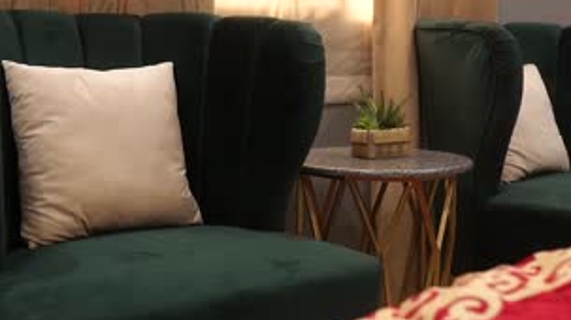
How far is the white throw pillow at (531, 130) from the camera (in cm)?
287.5
